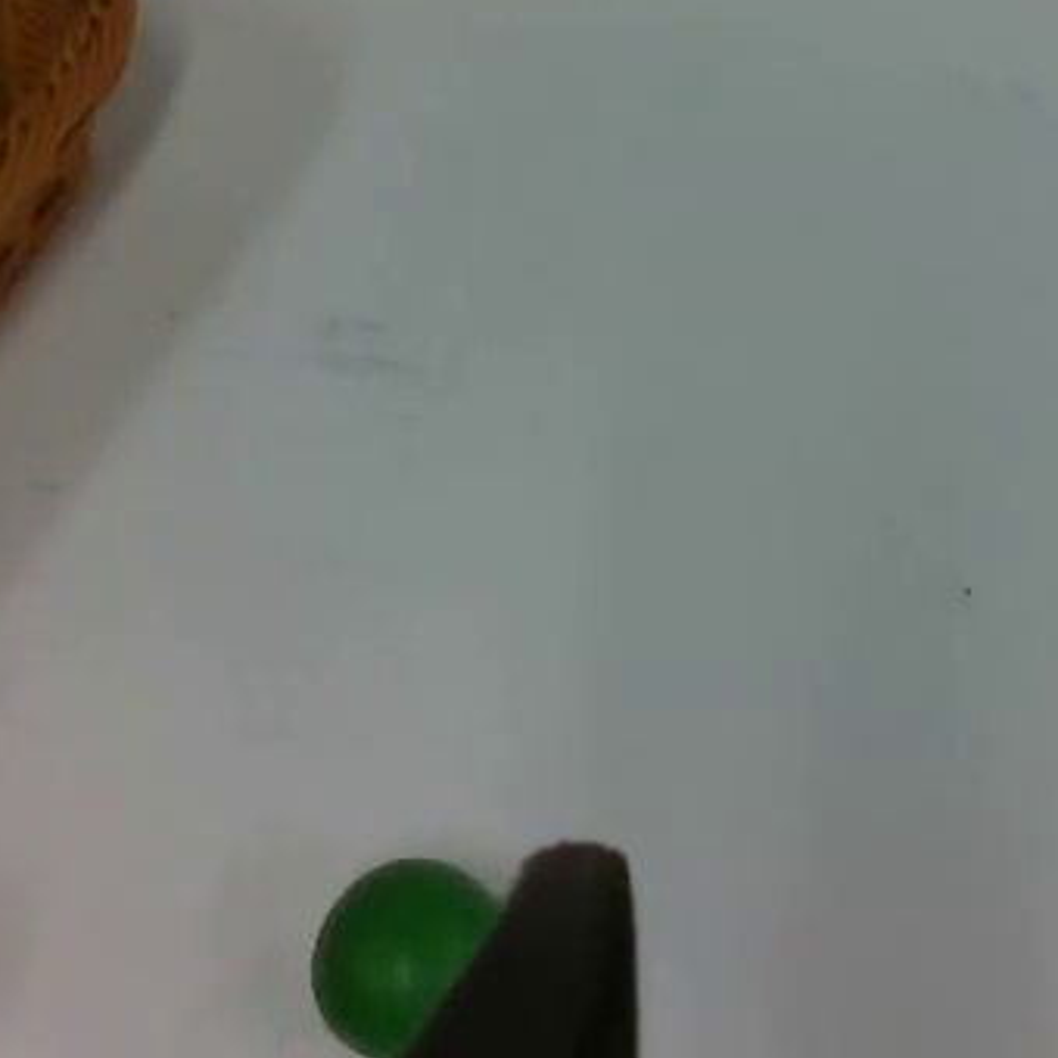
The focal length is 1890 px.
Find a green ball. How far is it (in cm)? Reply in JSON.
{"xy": [402, 953], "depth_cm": 41.7}
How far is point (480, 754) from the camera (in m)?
0.48
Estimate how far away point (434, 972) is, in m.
0.42
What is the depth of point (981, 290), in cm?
56.4
